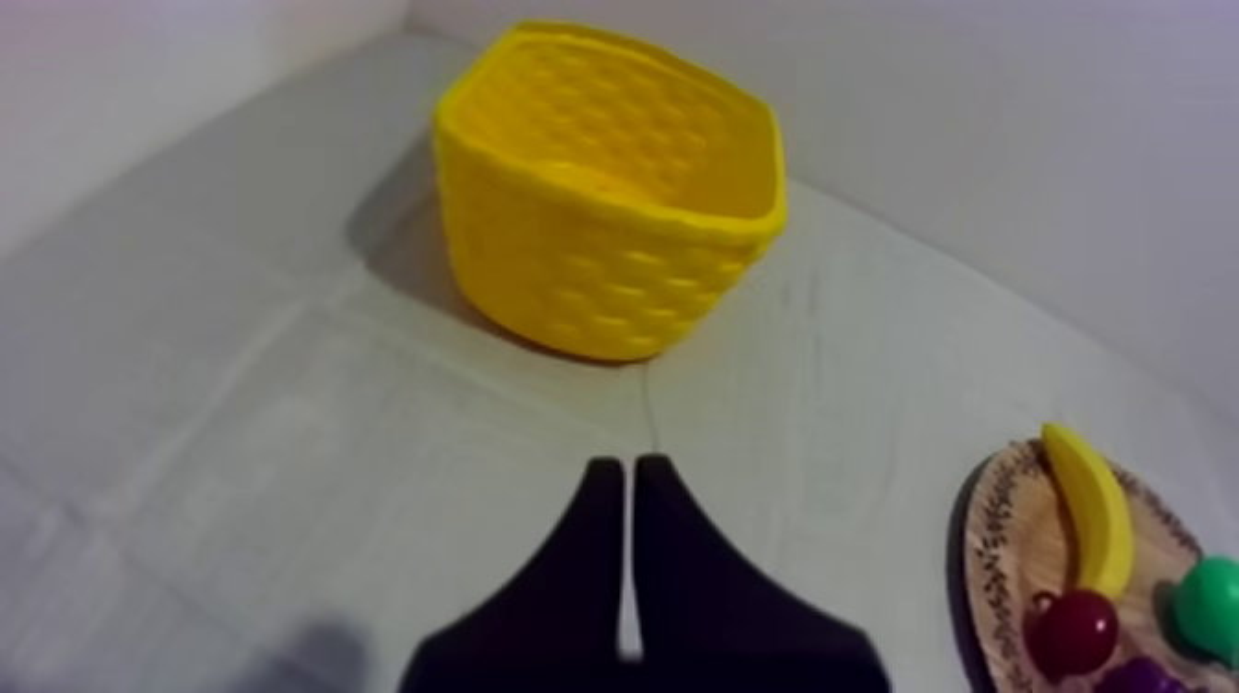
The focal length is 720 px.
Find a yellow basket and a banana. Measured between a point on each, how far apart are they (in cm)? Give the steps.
Yellow basket: at (609, 152), depth ≈ 53.8 cm
Banana: at (1081, 470), depth ≈ 42.2 cm
Offset across the image ≈ 41.1 cm
Depth offset = 53.8 - 42.2 = 11.6 cm
Total distance = sqrt(offset across the image^2 + depth offset^2) = sqrt(41.1^2 + 11.6^2) = 42.7 cm
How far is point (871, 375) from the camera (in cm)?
48.8
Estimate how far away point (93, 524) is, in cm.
24.3
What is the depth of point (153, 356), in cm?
31.8
